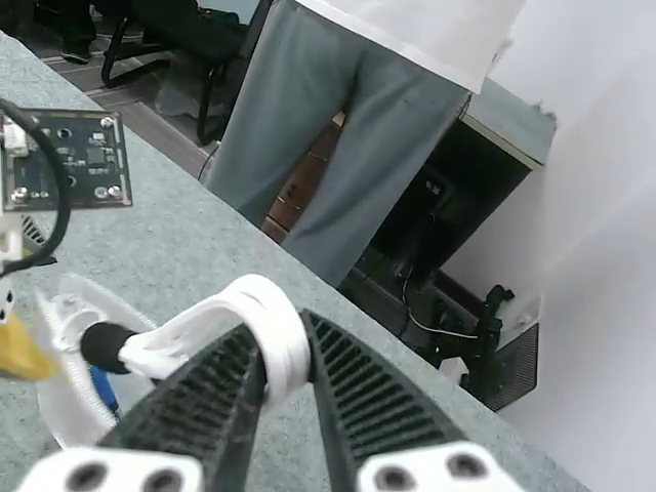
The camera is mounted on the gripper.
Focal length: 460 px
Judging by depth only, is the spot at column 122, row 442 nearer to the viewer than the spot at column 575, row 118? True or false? True
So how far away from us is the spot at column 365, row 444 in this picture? 3.4 inches
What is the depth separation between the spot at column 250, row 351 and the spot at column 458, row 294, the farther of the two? 65.3 inches
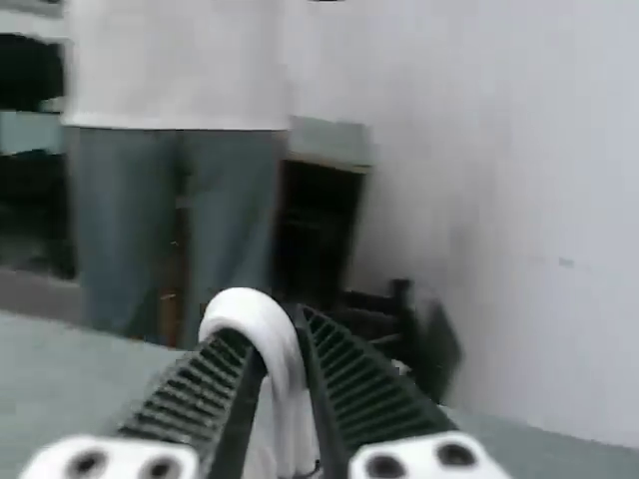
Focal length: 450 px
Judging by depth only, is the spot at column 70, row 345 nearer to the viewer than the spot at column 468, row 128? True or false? True
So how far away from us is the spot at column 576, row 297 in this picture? 33.0 inches
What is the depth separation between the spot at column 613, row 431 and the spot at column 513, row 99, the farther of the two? 17.8 inches
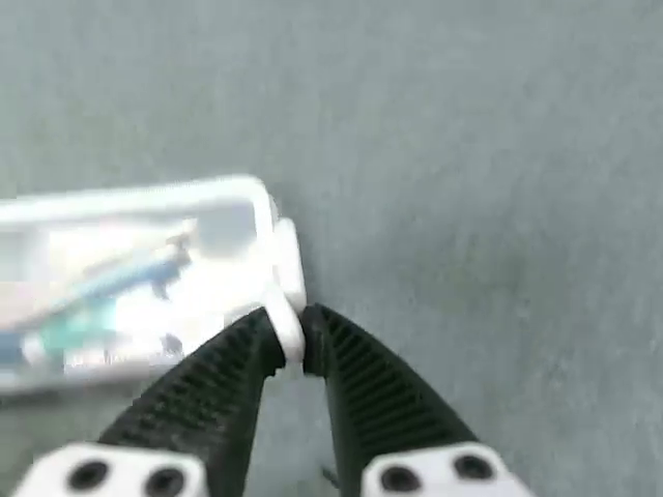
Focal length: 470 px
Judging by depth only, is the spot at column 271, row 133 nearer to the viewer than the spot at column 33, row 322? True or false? False
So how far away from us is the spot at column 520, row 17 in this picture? 15.8 inches
